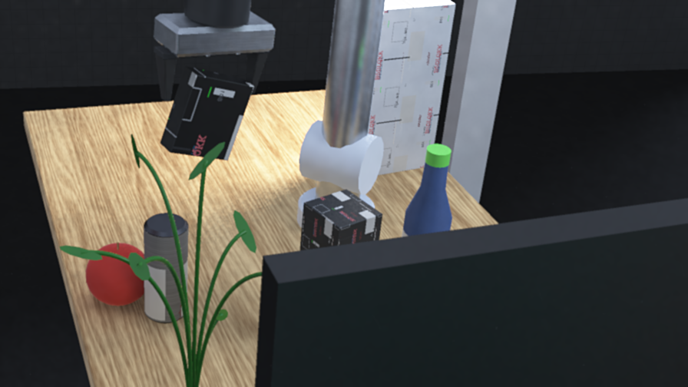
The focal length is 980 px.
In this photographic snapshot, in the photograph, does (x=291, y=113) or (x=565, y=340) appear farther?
(x=291, y=113)

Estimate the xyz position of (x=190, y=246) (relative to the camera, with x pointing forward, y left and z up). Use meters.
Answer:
(1.383, 0.216, -0.074)

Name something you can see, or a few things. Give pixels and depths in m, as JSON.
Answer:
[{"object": "can", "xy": [164, 248], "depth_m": 1.165}, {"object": "box", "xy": [206, 113], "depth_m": 1.001}]

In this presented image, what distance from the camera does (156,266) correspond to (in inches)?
46.44

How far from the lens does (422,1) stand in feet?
5.00

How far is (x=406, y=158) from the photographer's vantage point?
5.353ft

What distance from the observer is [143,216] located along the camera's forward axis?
4.723 ft

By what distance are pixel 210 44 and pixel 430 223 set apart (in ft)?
1.31

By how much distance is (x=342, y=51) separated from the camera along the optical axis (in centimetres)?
131.8

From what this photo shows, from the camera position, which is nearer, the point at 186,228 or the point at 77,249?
the point at 77,249

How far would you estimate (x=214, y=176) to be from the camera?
156.7 cm

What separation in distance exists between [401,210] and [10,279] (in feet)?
5.31

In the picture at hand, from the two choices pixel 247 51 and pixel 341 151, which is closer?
pixel 247 51

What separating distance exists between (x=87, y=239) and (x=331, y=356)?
1.03 meters

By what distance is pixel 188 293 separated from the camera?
128.4 cm

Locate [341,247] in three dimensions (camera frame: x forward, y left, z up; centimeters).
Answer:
(40.5, 0.1, -2.2)

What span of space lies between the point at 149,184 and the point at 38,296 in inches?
52.43

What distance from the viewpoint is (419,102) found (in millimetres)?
1587
